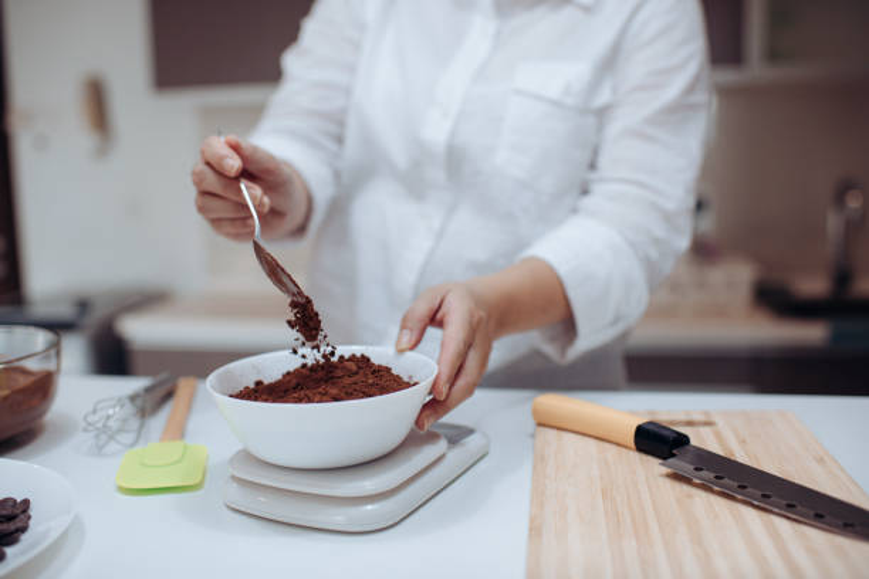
> What distance separates the digital kitchen scale near (x=357, y=483) from the camera? I need it in mm.
834
> which is deeper the wire whisk near (x=125, y=415) or the white ceramic bowl near (x=325, y=417)
wire whisk
> Find the depth of the green silicone scraper near (x=166, y=453). I need it in mm.
938
> What's nearer the camera in this picture, point (x=624, y=260) or the metal spoon near (x=270, y=258)?
metal spoon near (x=270, y=258)
> How far from the camera would you say point (x=571, y=260) is? I need it in mm.
1128
> What is the depth value of point (x=395, y=359)? I need it in mm.
940
> Guess how far point (x=421, y=36) is from the lens. I need it in mm.
1326
